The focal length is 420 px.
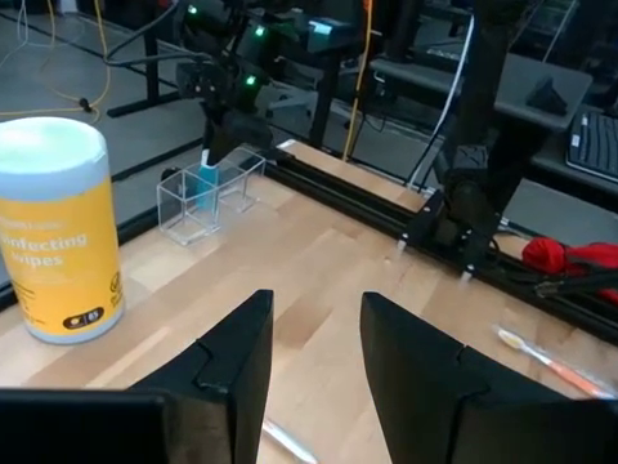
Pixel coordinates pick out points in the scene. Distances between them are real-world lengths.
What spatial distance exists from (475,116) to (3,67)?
147.02 inches

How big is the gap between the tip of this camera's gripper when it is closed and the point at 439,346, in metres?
0.040

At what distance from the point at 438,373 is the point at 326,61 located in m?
2.302

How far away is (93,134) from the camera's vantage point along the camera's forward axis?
367 millimetres

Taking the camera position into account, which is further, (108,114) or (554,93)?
(108,114)

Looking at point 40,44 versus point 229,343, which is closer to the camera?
point 229,343

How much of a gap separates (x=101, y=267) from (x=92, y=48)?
4183mm

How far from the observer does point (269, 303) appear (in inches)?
3.85

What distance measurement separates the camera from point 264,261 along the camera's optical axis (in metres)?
0.601

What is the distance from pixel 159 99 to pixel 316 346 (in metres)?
2.995

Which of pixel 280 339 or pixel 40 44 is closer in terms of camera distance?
pixel 280 339

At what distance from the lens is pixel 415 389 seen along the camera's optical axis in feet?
0.243

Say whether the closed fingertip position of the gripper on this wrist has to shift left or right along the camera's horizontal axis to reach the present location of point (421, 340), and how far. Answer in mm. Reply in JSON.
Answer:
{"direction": "right", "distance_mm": 19}

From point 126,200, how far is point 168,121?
3.266ft

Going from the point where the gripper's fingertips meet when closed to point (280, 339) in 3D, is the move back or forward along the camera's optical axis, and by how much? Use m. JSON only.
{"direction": "forward", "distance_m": 0.384}

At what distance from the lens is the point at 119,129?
261.1 centimetres

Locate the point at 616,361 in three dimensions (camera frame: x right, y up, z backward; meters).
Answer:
(0.405, -0.172, -0.578)

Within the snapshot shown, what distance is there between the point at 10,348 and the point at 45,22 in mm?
4981

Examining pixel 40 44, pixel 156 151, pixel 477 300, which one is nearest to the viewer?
pixel 477 300

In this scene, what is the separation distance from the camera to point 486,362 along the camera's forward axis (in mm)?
70

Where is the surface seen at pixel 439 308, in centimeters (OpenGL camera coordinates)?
(18.0, -10.7, -59.3)

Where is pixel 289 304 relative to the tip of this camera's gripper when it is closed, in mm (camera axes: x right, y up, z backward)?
(-28, -75, -432)

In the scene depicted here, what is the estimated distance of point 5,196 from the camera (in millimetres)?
314

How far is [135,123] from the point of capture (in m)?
2.719

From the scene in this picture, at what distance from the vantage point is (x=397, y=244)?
69.9 cm

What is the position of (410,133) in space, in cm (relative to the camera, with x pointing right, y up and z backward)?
(78.1, 76.7, -332.2)

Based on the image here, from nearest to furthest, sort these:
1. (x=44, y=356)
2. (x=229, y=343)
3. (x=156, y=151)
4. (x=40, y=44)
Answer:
(x=229, y=343) → (x=44, y=356) → (x=156, y=151) → (x=40, y=44)
